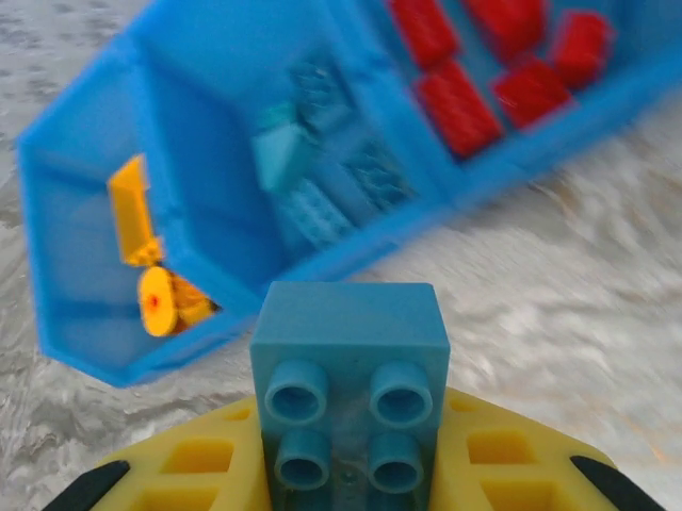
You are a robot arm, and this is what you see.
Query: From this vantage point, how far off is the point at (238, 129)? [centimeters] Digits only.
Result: 39
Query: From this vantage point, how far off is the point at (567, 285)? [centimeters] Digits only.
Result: 26
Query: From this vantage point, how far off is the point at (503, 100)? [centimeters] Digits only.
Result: 27
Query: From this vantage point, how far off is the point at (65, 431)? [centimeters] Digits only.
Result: 45
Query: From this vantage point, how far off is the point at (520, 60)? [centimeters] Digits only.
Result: 28
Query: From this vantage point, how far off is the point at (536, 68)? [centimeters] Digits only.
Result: 26
